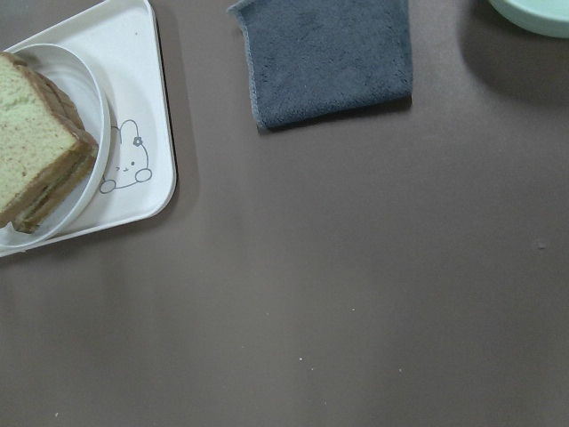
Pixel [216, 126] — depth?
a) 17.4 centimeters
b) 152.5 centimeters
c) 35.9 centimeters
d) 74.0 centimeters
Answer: c
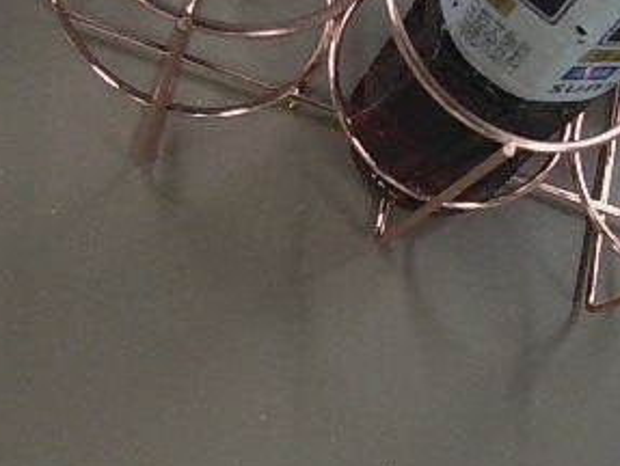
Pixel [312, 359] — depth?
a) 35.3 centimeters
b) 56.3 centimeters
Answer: a
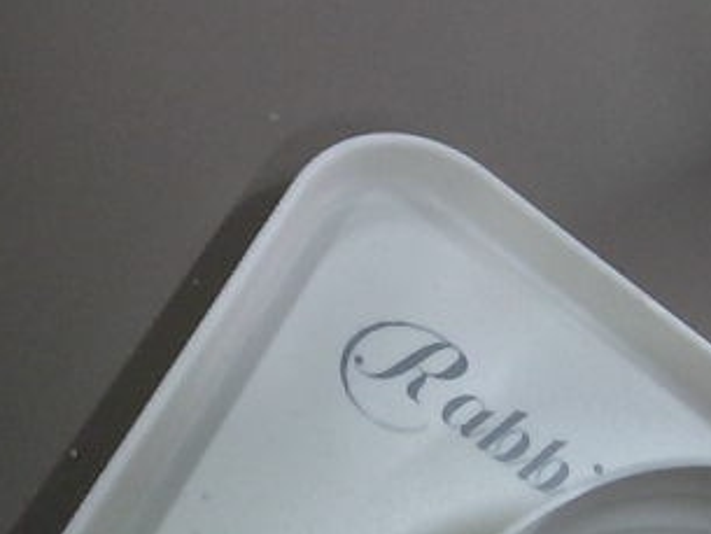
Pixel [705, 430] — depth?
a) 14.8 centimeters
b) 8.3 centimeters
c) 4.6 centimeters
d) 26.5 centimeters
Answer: d
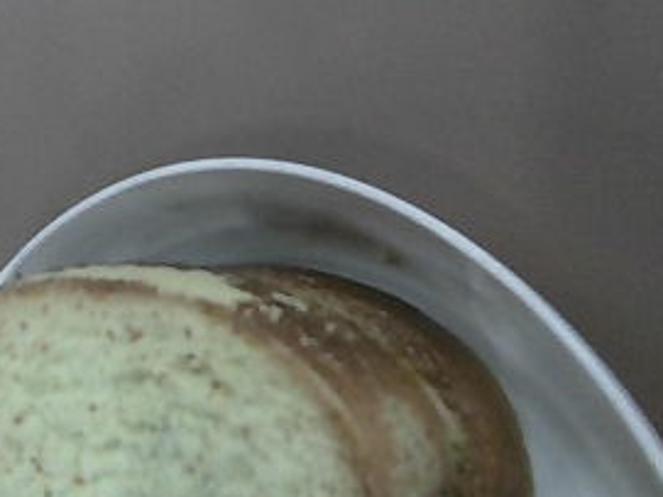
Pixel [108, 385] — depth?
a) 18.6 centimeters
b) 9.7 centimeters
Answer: a
